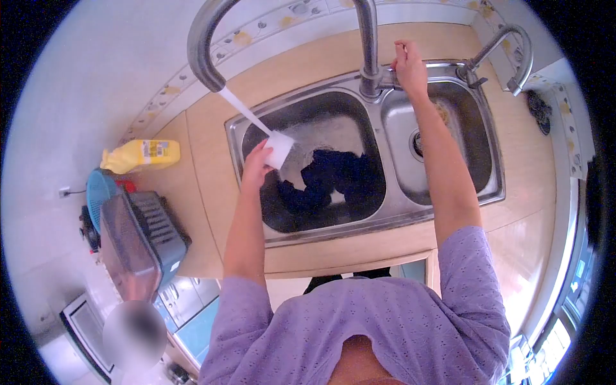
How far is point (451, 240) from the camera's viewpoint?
7.95 inches

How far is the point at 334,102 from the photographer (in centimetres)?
54.8

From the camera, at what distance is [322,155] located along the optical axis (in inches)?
23.30

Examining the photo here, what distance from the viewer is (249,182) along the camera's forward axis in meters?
0.43

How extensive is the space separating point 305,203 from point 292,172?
109 mm

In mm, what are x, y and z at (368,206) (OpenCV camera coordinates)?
(207, 5, 583)

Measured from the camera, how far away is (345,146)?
0.57 metres

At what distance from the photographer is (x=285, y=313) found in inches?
10.45

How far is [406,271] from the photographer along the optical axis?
3.072 ft

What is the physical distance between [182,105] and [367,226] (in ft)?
2.14

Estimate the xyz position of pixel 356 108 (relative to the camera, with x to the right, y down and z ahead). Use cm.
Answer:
(17.0, -29.4, 53.5)

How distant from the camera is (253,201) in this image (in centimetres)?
42.4

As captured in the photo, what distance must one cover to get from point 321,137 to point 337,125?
0.06 m

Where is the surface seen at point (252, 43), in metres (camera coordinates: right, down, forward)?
(-0.112, -0.375, 0.332)

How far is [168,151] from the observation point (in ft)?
1.61
